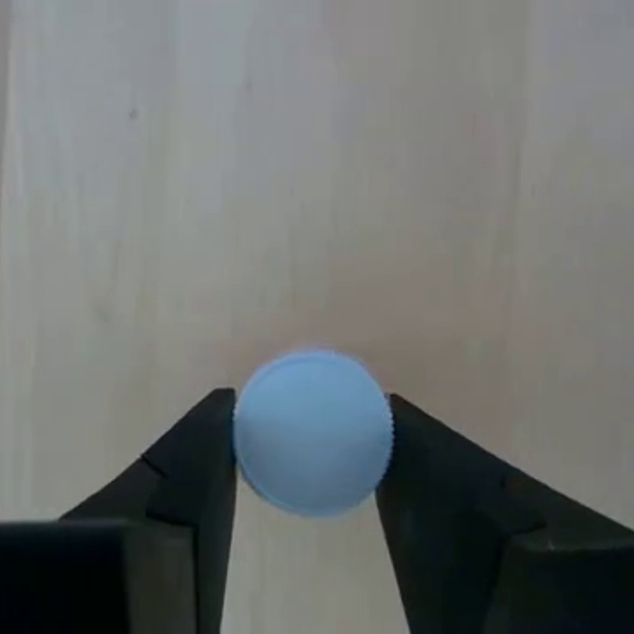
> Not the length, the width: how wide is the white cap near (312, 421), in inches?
Maybe 1.0 inches.
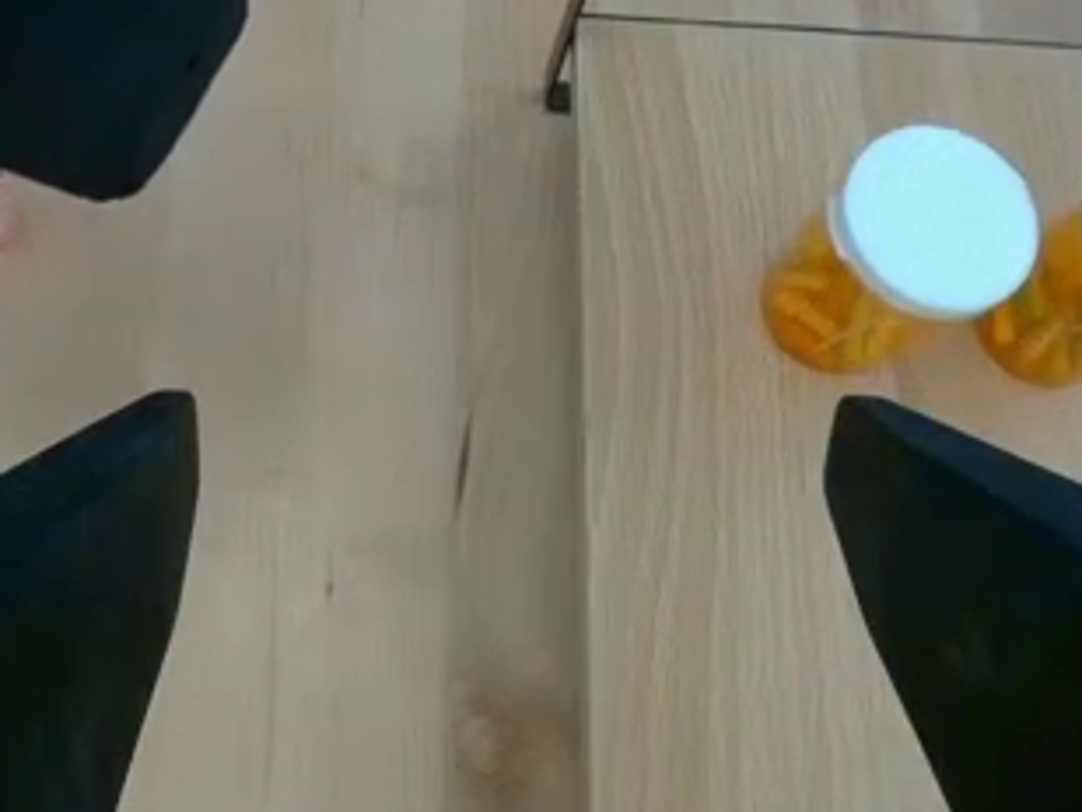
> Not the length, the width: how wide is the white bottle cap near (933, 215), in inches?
Maybe 1.7 inches.
